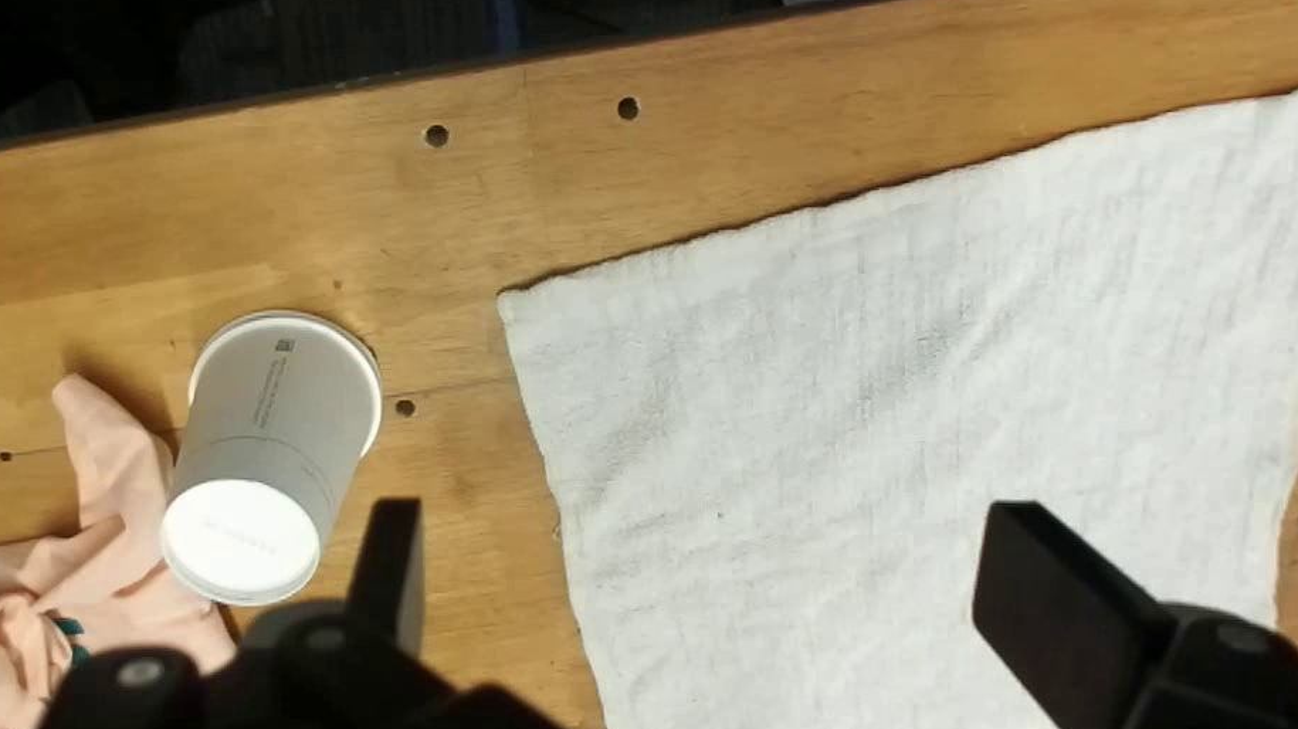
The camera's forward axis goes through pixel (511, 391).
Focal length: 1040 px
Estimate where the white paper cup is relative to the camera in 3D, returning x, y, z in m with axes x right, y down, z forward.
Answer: (-0.089, 0.015, 0.409)
